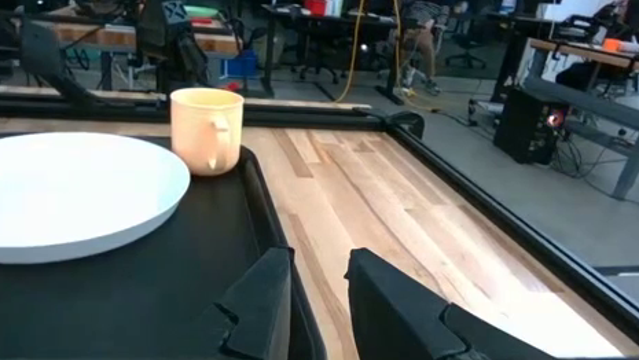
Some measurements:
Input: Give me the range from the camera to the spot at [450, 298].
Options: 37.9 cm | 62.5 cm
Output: 37.9 cm
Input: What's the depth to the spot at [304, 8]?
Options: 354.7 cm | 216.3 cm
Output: 354.7 cm
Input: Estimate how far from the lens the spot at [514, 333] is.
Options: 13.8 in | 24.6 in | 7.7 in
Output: 13.8 in
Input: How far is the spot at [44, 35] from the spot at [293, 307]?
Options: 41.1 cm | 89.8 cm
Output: 41.1 cm
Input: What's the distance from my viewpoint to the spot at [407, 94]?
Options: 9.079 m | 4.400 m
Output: 4.400 m
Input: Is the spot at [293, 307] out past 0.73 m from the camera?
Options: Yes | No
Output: No
